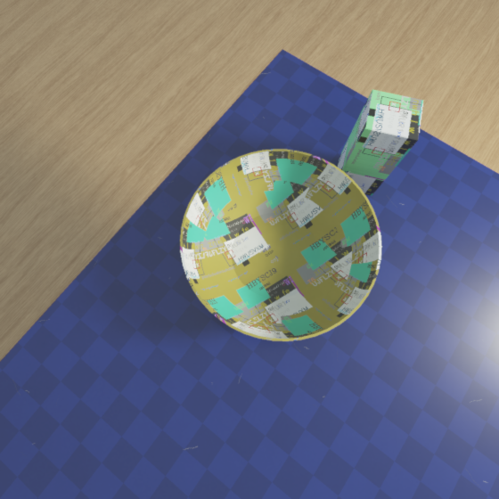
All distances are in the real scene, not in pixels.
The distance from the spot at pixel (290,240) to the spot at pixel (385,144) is 164 mm.
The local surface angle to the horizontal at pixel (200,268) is 58°.
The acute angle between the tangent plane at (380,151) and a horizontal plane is 90°.
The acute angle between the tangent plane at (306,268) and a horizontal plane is 0°.
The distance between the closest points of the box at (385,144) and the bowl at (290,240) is 19 mm.
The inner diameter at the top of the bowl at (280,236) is 223 mm.
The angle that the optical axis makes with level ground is 74°.
